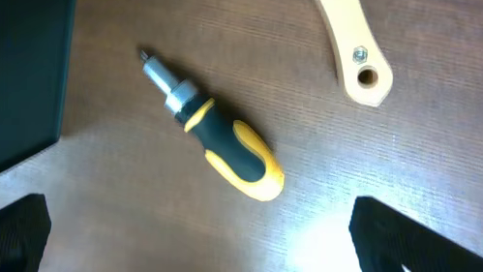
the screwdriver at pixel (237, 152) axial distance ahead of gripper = 8 cm
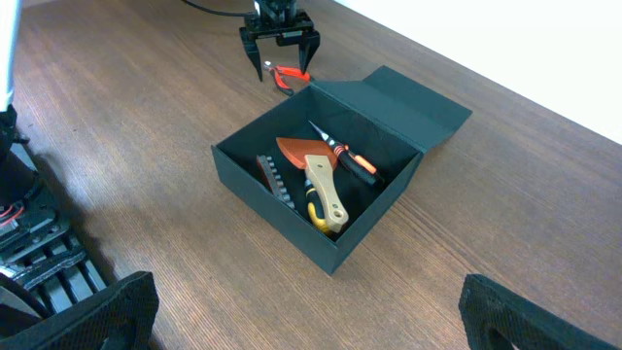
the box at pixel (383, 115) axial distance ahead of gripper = 39 cm
